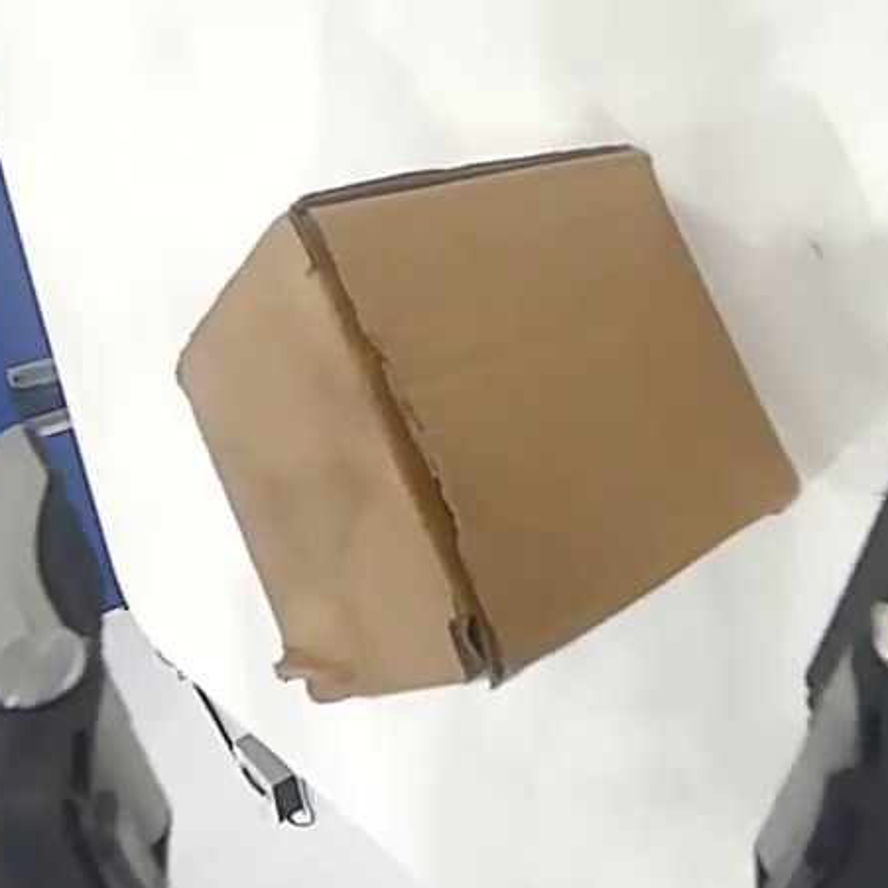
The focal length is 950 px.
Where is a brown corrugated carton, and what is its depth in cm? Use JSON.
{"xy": [479, 412], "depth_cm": 15.6}
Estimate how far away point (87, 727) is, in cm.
8.4
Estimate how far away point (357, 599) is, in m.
0.174
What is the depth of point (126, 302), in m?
0.455
